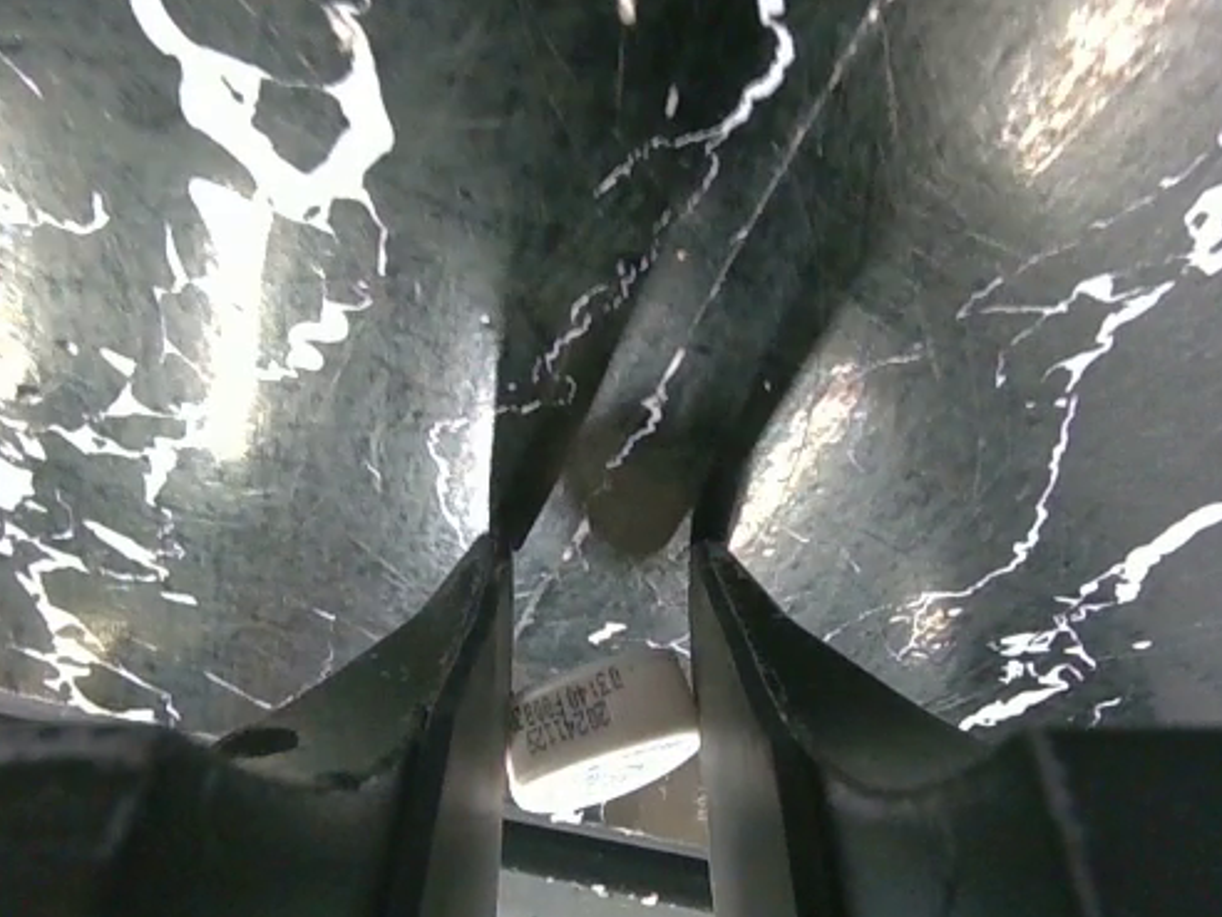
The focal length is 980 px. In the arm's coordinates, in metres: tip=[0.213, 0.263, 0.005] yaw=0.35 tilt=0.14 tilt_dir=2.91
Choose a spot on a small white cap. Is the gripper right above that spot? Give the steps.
Small white cap: pixel (599, 731)
Spot straight below the gripper: (606, 559)
Offset right in the picture ≈ 0.002 m
Offset up in the picture ≈ -0.004 m
Picture right, in the arm's axes = (cos(yaw), sin(yaw)) = (cos(0.35), sin(0.35)) = (0.939, 0.343)
Picture up, in the arm's axes = (-sin(yaw), cos(yaw)) = (-0.343, 0.939)
Move = offset right * picture right + offset up * picture up = 0.002 * (0.939, 0.343) + (-0.004) * (-0.343, 0.939) = (0.003, -0.003) m
Target = tip + move = (0.213, 0.263) + (0.003, -0.003) = (0.216, 0.260) m
Length of the move = sqrt(0.003^2 + (-0.003)^2) = 0.004 m
Lined up (within 0.02 m)? 0.004 < 0.02, so yes
